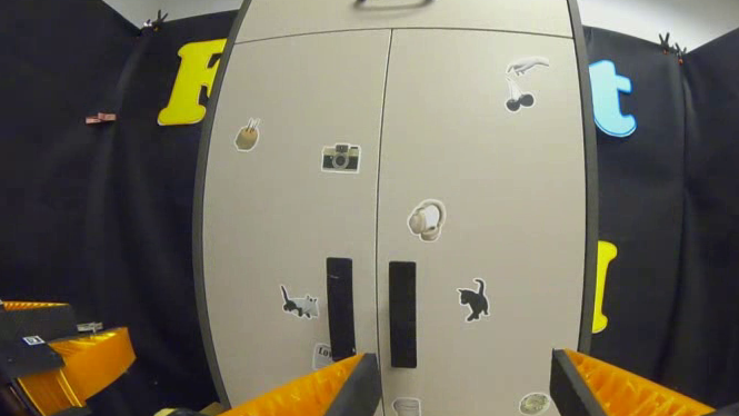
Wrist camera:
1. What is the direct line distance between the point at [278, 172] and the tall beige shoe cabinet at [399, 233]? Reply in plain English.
roughly 17.3 cm
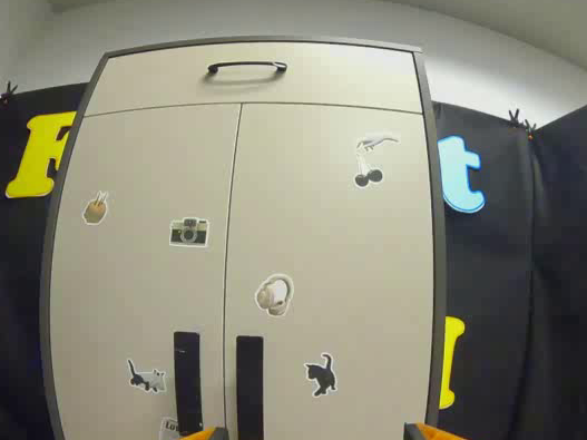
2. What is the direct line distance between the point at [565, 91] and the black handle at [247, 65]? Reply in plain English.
roughly 184.4 cm
